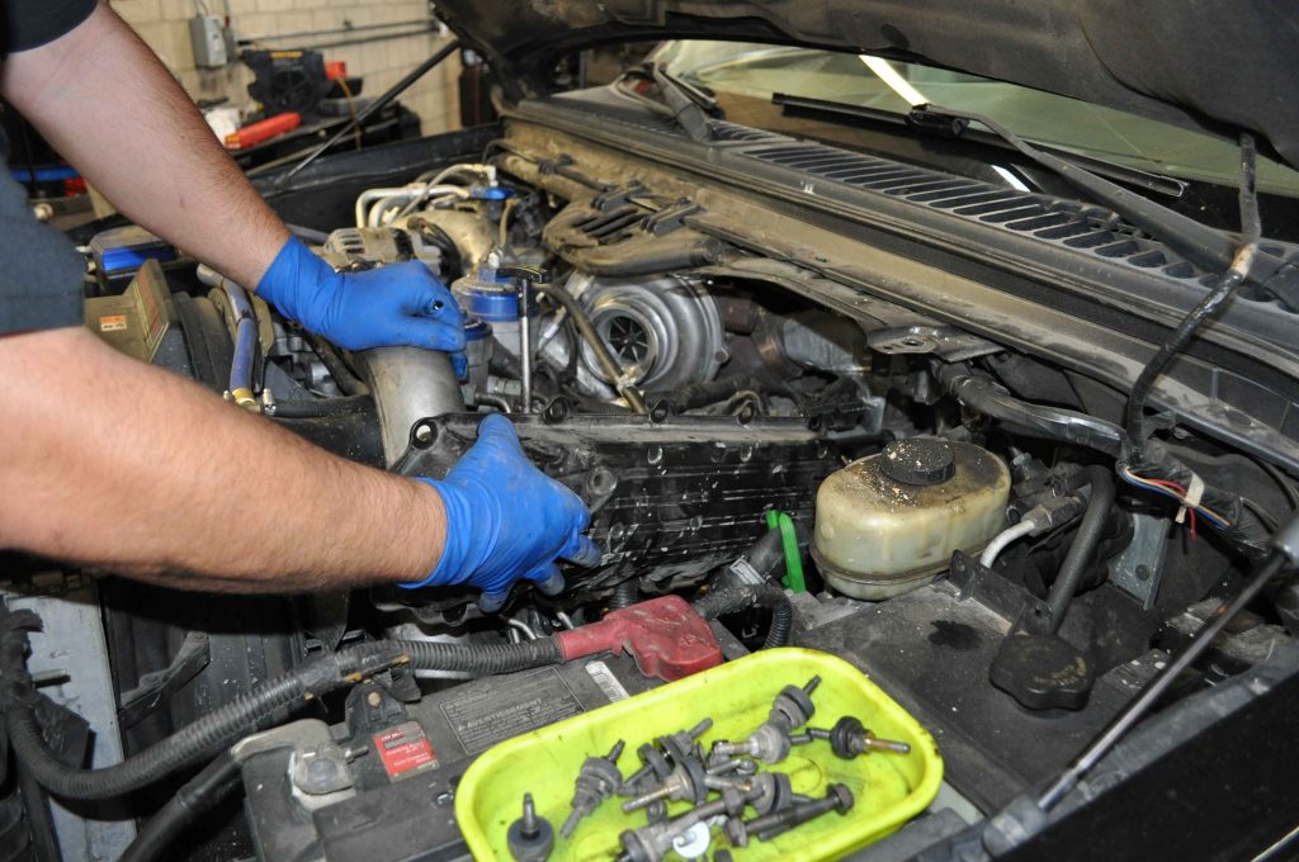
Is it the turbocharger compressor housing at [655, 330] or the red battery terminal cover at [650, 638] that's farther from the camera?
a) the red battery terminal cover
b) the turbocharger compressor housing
b)
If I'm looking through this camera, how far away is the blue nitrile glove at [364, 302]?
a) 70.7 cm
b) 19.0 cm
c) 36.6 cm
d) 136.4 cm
d)
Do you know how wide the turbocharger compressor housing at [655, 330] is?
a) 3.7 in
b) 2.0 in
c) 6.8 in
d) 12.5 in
c)
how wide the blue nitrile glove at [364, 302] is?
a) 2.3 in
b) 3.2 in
b)
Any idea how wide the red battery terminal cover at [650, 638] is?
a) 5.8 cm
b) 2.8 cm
a)
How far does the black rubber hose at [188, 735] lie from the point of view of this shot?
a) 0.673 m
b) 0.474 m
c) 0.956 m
c)
